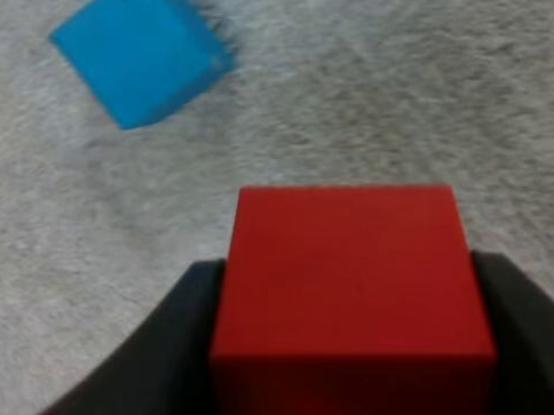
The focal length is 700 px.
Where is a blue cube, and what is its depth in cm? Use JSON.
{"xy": [141, 45], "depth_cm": 21.9}
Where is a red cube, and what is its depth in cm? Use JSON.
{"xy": [353, 284], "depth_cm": 10.9}
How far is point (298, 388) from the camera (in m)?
0.103
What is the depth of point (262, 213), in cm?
12.2
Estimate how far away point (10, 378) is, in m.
0.270
